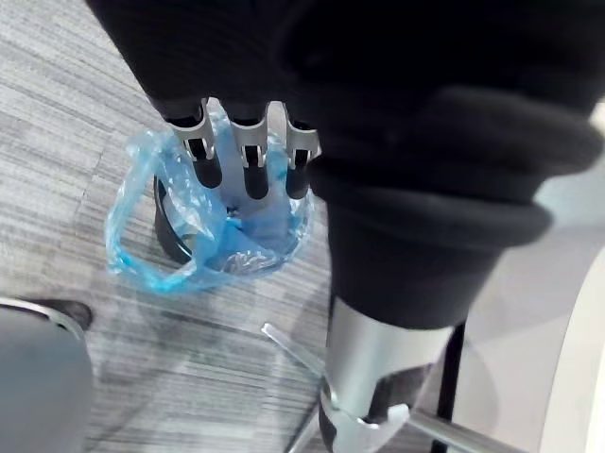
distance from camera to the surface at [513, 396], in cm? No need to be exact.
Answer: 79
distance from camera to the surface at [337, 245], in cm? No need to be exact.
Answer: 8
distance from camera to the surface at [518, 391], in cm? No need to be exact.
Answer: 79
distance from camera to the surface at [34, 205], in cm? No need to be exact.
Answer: 47
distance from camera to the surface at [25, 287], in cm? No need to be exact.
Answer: 46
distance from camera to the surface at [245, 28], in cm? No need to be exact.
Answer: 5
